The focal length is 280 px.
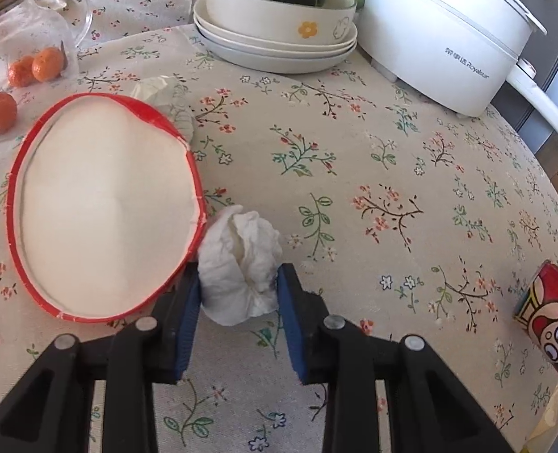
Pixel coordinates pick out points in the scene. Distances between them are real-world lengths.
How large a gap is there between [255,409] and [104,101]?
0.162m

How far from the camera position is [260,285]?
11.0 centimetres

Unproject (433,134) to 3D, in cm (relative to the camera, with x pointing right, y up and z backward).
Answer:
(16.0, 8.7, -23.6)

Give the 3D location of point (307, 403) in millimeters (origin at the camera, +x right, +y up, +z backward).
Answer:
(17, -85, -113)

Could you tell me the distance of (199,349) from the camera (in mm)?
115

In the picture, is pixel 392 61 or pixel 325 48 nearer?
pixel 325 48

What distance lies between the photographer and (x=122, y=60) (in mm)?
210

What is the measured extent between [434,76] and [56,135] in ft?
1.091

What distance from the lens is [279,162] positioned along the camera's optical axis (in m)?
0.178

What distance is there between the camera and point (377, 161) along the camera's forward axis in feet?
0.645

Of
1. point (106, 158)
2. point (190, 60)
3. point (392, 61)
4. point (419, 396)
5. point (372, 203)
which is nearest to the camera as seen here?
point (419, 396)

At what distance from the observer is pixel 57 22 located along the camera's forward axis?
0.147m

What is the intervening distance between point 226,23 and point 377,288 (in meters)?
0.232

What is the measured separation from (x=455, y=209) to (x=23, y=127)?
0.371 meters

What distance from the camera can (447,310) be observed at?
150 mm

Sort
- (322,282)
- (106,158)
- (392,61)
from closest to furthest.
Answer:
(106,158)
(322,282)
(392,61)

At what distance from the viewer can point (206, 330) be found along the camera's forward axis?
0.120 meters

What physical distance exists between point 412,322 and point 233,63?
0.848 ft

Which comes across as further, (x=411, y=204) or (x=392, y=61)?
(x=392, y=61)

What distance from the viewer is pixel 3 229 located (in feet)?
0.358

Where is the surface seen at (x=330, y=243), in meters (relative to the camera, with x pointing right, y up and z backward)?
(0.030, -0.010, -0.157)

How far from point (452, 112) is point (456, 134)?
0.052m
